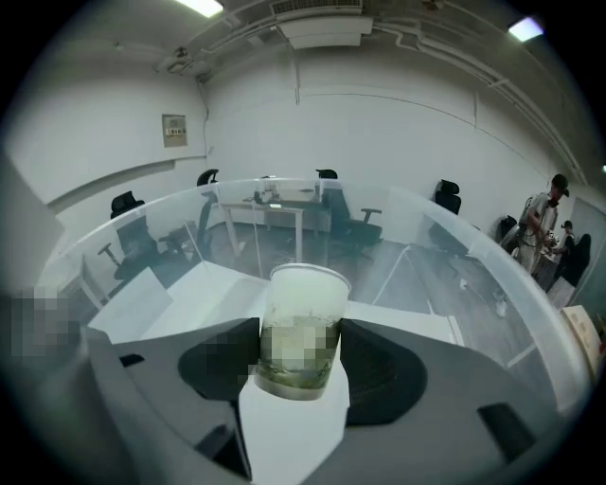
**Question:** is pixel 360,137 further away than 3.8 metres from cam
Write 1 for yes and 0 for no.
**Answer:** 0

**Question:** Quick sanity check: pixel 257,132 more than 3 metres out from the camera? Write 1 for yes and 0 for no.
**Answer:** 0

**Question:** How far from the camera would you say pixel 415,183 is, in m? Roughly is fine.
**Answer:** Around 1.6 metres

**Question:** between pixel 406,182 and pixel 228,165 which is further from camera
**Answer:** Pixel 228,165

